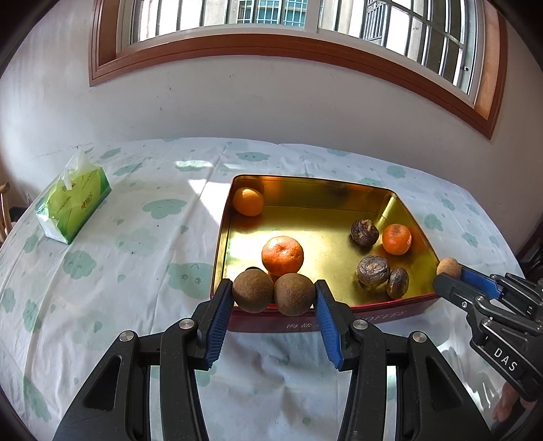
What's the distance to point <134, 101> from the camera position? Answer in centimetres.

approximately 47.7 centimetres

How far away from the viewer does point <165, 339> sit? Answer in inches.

approximately 2.5 inches

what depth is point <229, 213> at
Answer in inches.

approximately 9.4 inches

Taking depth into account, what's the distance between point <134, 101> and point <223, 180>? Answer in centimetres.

approximately 52.6 centimetres

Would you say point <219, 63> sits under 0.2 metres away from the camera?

no

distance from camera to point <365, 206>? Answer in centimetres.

approximately 29.6 centimetres

